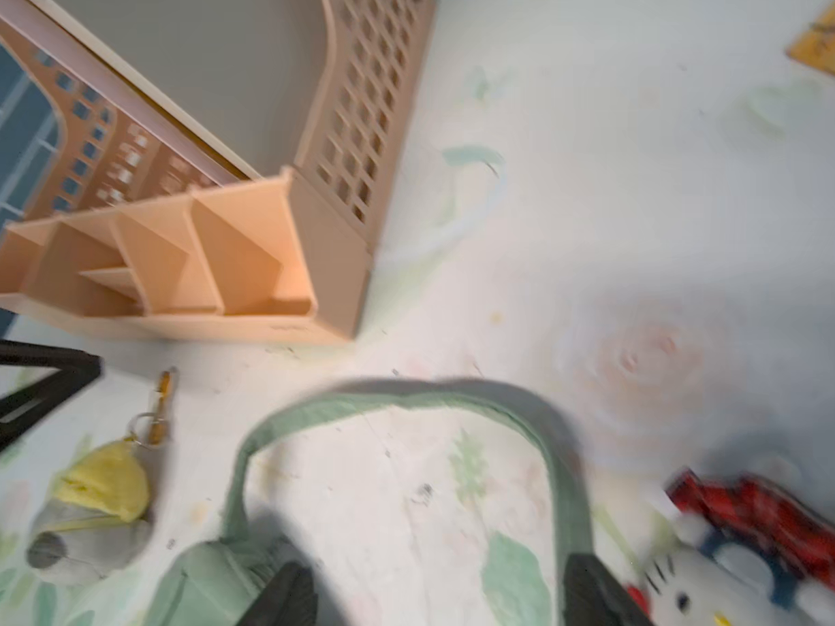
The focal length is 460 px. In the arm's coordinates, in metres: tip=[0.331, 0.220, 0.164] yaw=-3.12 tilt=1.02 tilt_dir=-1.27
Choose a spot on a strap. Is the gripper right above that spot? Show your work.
Strap: pixel (327, 408)
Where the gripper would land: (561, 579)
Gap right in the picture: about -0.136 m
Gap up in the picture: about 0.090 m
Picture right, in the arm's axes = (cos(yaw), sin(yaw)) = (cos(-3.12), sin(-3.12)) = (-1.000, -0.022)
Picture up, in the arm's axes = (-sin(yaw), cos(yaw)) = (0.022, -1.000)
Move = gap right * picture right + gap up * picture up = -0.136 * (-1.000, -0.022) + 0.090 * (0.022, -1.000) = (0.138, -0.087) m
New position = tip + move = (0.331, 0.220) + (0.138, -0.087) = (0.469, 0.133) m
Distance to move = sqrt(0.138^2 + (-0.087)^2) = 0.163 m
Lined up (within 0.02 m)? 0.163 >= 0.02, so no
